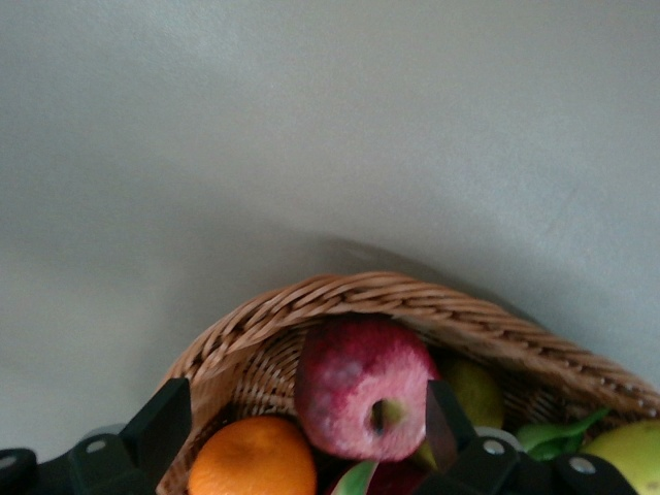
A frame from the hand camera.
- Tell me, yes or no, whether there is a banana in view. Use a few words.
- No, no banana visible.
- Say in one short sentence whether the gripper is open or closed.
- The gripper is open.
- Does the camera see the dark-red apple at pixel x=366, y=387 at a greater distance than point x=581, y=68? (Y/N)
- N.
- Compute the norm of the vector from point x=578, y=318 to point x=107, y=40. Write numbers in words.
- Thirty-three centimetres.
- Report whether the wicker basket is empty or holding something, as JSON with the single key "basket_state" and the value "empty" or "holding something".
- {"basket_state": "holding something"}
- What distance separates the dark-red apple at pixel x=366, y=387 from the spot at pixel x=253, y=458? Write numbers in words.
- Nine centimetres.
